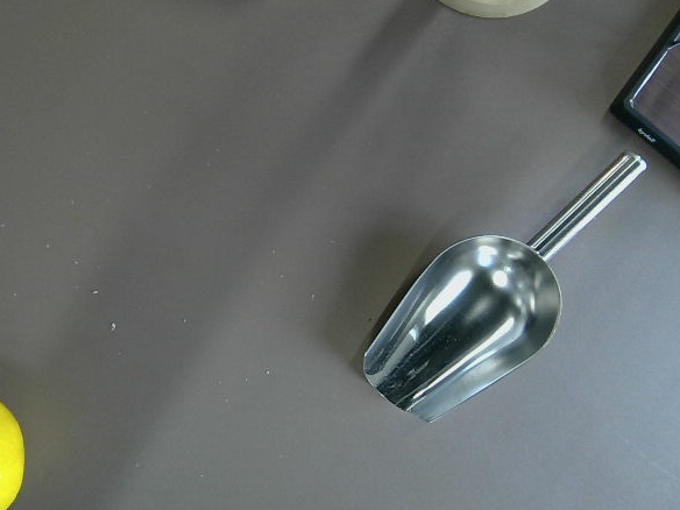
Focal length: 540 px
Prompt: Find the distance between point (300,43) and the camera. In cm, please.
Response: 38.9

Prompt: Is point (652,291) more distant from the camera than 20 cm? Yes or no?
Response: Yes

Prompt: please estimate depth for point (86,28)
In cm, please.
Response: 37.2

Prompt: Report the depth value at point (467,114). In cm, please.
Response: 40.4

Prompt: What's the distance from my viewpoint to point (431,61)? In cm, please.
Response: 40.0

